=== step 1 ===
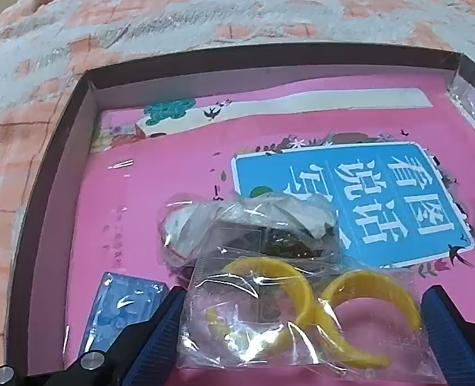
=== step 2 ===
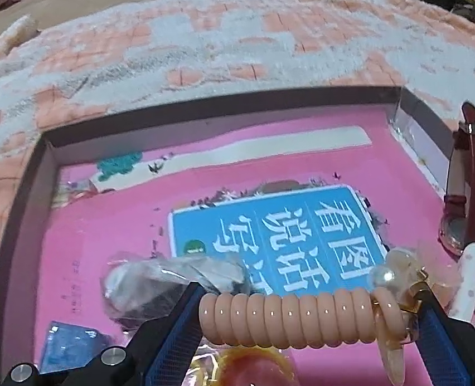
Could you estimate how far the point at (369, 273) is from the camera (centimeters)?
17.0 centimeters
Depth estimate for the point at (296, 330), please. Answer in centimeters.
9.4 centimeters
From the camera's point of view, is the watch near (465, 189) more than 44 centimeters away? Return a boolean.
false
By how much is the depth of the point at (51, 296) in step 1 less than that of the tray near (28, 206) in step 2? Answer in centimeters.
6.1 centimeters
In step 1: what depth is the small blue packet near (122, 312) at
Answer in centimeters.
11.8 centimeters
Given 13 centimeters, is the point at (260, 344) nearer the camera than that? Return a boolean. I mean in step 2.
true
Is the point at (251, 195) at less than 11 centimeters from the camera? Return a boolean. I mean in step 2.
false
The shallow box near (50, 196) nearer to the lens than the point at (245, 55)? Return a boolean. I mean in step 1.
true
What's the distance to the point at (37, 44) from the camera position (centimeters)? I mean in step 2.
50.2 centimeters
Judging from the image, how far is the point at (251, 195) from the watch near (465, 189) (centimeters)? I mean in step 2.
14.1 centimeters
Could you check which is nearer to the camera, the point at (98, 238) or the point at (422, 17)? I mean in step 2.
the point at (98, 238)
